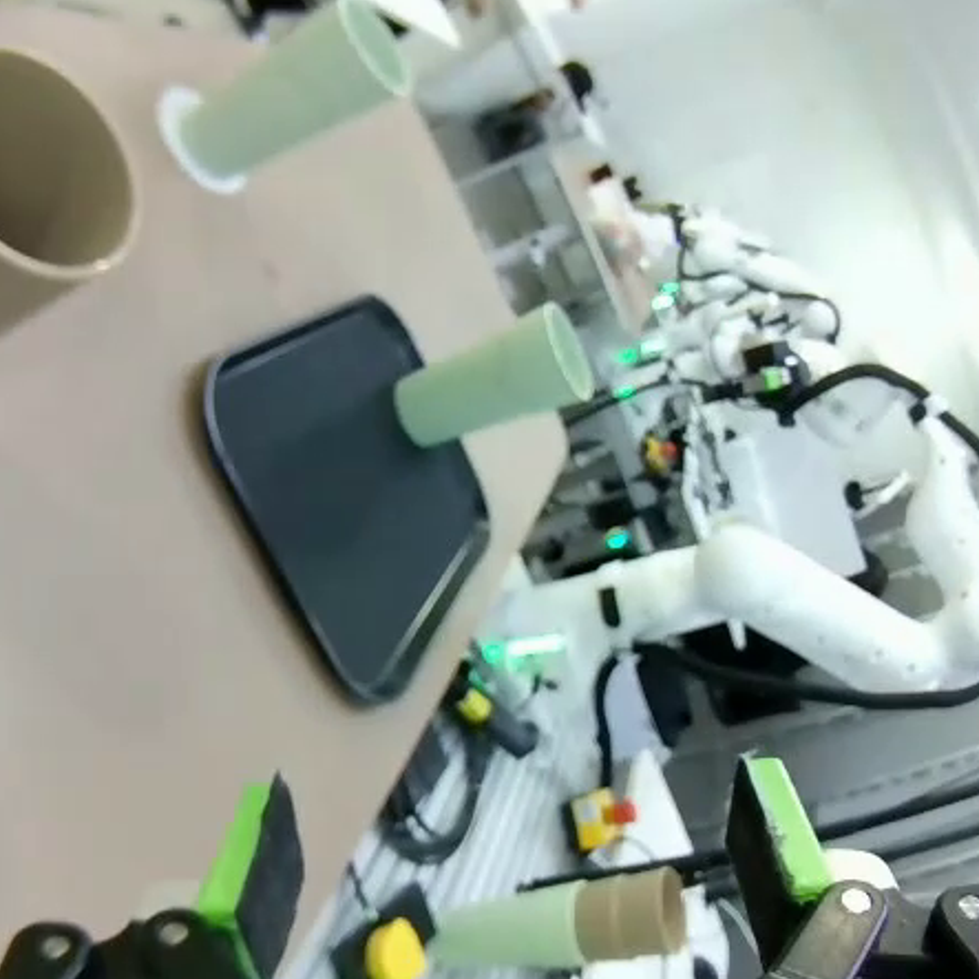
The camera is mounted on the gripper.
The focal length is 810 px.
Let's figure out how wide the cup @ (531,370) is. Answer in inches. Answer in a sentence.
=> The width of the cup @ (531,370) is 2.7 in.
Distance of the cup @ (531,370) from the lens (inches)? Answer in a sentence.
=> The cup @ (531,370) sits 25.6 in from the camera.
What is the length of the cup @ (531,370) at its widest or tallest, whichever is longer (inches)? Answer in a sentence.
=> Measured end to end, the cup @ (531,370) is approximately 6.8 in.
